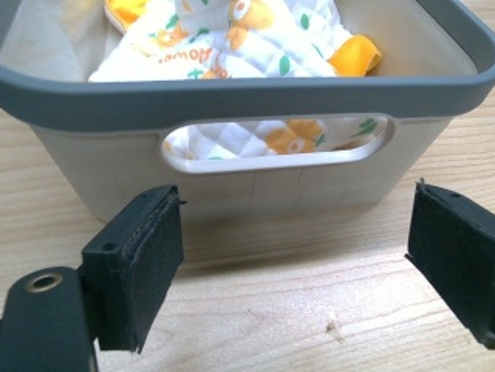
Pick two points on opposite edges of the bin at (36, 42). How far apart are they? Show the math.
Real size ≈ 15.9 cm
Opposite edges: (3, 110), (472, 110)
Size in the image = 472 - 3 = 469 px
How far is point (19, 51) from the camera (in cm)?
12.4
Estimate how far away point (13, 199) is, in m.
0.169
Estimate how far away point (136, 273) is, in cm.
7.0
